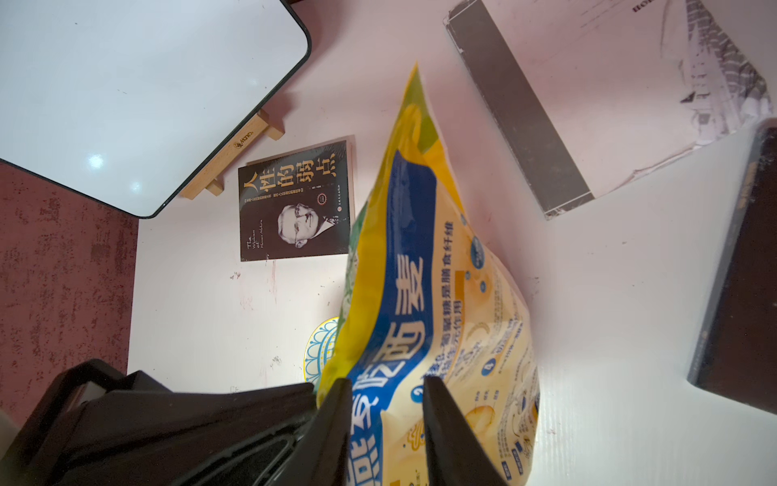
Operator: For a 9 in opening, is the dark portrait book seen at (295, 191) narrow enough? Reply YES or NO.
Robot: YES.
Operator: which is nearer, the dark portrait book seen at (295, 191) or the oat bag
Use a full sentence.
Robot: Comparing the dark portrait book seen at (295, 191) with the oat bag, the nearer to the camera is the oat bag.
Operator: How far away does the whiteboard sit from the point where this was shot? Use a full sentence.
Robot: Measured from the camera, the whiteboard is 13.3 in away.
